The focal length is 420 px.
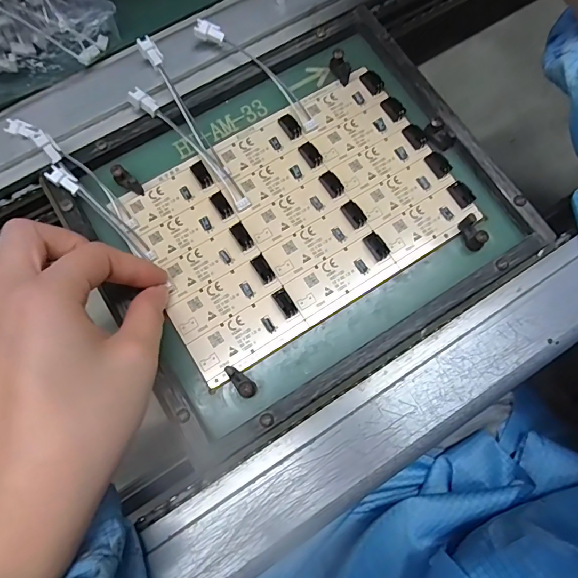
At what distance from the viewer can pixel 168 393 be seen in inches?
8.71

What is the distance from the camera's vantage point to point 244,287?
9.67 inches

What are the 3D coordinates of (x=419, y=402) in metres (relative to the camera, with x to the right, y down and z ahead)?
(0.070, 0.061, 0.223)

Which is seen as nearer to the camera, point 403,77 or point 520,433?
point 403,77

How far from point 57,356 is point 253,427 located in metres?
0.102

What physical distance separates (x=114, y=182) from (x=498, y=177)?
0.235 m

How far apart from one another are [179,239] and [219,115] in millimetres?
87

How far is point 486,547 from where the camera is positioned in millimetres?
273

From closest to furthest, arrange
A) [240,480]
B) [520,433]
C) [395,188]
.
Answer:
[240,480], [395,188], [520,433]

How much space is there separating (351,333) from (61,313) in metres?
0.149

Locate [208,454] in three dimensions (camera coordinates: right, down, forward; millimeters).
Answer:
(-42, 86, 219)

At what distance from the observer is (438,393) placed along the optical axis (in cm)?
22.4

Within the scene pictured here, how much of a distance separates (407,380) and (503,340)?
0.059 m

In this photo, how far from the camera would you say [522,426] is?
0.418m

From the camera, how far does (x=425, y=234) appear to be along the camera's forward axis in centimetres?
25.7

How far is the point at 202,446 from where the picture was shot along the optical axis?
0.219 m

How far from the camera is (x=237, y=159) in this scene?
0.872 ft

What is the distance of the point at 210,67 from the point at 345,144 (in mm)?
104

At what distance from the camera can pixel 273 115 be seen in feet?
0.893

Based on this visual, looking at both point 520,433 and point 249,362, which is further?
point 520,433

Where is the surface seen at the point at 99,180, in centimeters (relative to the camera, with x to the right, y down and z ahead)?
(-11.4, -6.6, 25.3)

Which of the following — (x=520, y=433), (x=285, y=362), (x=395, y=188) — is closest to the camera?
(x=285, y=362)

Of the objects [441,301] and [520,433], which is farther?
[520,433]
